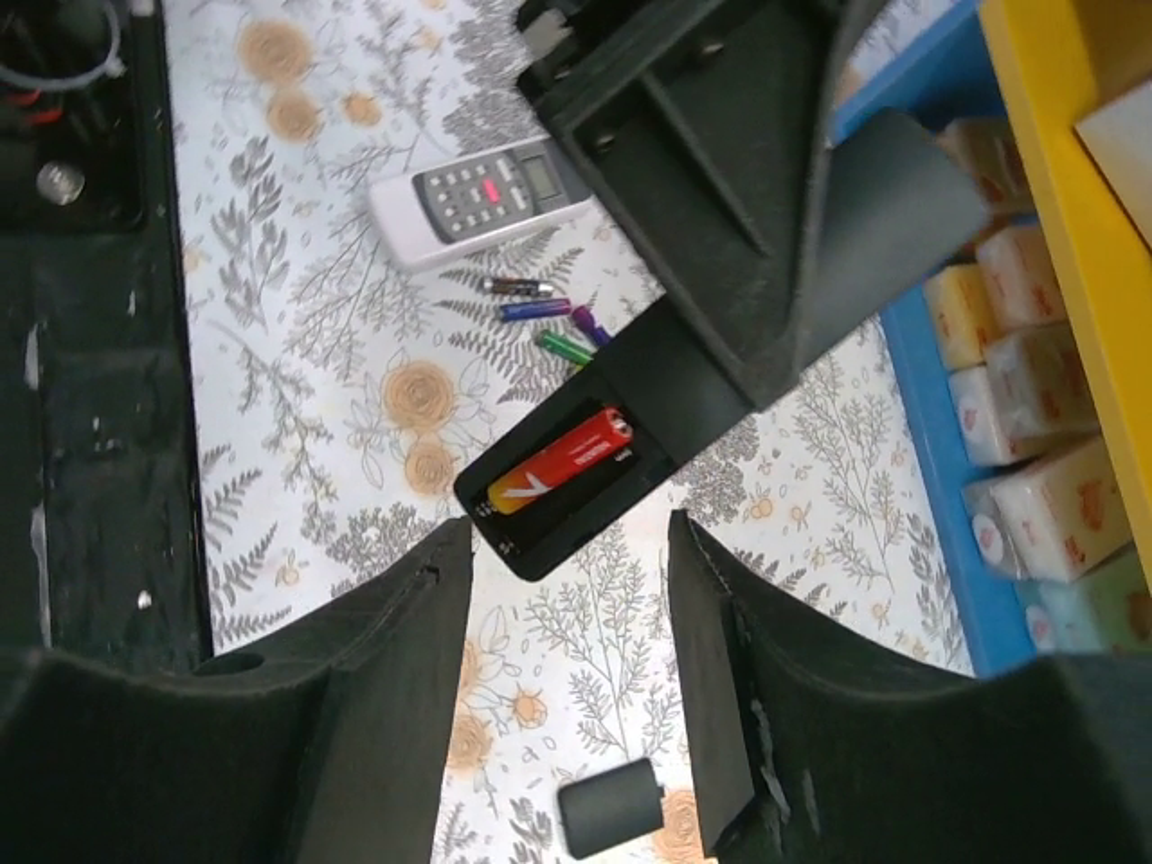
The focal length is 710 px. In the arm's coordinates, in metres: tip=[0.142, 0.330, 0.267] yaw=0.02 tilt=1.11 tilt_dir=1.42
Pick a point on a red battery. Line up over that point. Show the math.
Red battery: at (602, 436)
Where the gripper would land: (517, 543)
Error right in the picture ≈ 0.015 m
Error up in the picture ≈ 0.026 m
Picture right, in the arm's axes = (cos(yaw), sin(yaw)) = (cos(0.02), sin(0.02)) = (1.000, 0.020)
Picture up, in the arm's axes = (-sin(yaw), cos(yaw)) = (-0.020, 1.000)
Move = error right × picture right + error up × picture up = 0.015 × (1.000, 0.020) + 0.026 × (-0.020, 1.000) = (0.014, 0.026) m
Goal = tip + move = (0.142, 0.330) + (0.014, 0.026) = (0.156, 0.356) m
Distance to move = √(0.014² + 0.026²) = 0.030 m
Lined up to begin with (within 0.02 m)? 0.030 ≥ 0.02, so no
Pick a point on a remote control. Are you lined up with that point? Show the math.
Remote control: at (465, 206)
Where the gripper would land: (517, 543)
Error right in the picture ≈ 0.009 m, after correcting for the viewing angle (in raw pixels, the point is left of the landing spot)
Error up in the picture ≈ 0.202 m
Picture right, in the arm's axes = (cos(yaw), sin(yaw)) = (cos(0.02), sin(0.02)) = (1.000, 0.020)
Picture up, in the arm's axes = (-sin(yaw), cos(yaw)) = (-0.020, 1.000)
Move = error right × picture right + error up × picture up = 0.009 × (1.000, 0.020) + 0.202 × (-0.020, 1.000) = (0.005, 0.202) m
Goal = tip + move = (0.142, 0.330) + (0.005, 0.202) = (0.147, 0.532) m
Distance to move = √(0.005² + 0.202²) = 0.202 m
Lined up (within 0.02 m)? 0.202 ≥ 0.02, so no
